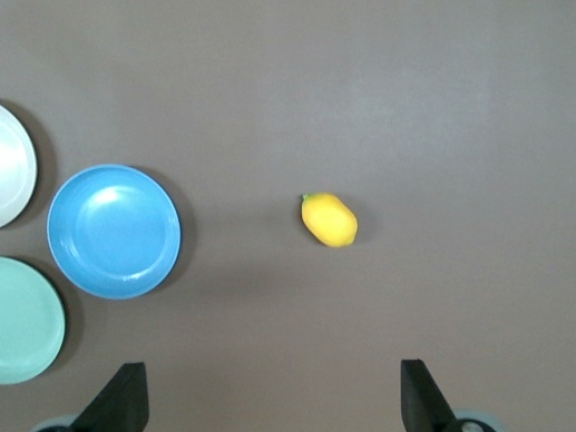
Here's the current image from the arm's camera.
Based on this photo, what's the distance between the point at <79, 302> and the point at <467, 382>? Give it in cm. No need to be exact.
62cm

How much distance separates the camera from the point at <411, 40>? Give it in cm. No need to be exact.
60cm

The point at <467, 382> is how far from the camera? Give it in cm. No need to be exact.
66cm

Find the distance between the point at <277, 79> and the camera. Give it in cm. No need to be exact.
63cm

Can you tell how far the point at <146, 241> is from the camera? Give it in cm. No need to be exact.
66cm

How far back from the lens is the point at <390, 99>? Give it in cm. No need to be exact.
62cm

